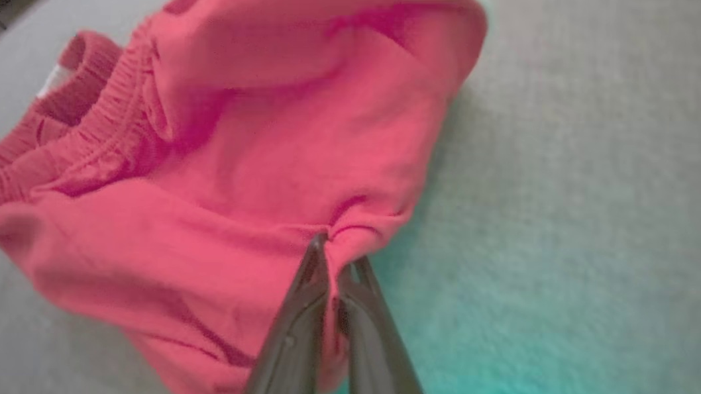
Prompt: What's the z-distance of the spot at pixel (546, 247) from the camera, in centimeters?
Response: Around 10.9 centimeters.

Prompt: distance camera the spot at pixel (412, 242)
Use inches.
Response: Around 4.7 inches.

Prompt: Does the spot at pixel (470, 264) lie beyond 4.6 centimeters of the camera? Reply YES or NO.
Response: YES.

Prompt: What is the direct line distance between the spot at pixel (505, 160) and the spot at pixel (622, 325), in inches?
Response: Around 2.5 inches.

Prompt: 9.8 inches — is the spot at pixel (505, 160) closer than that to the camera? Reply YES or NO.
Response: YES.

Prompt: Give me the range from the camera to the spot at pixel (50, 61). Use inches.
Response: Around 11.0 inches.

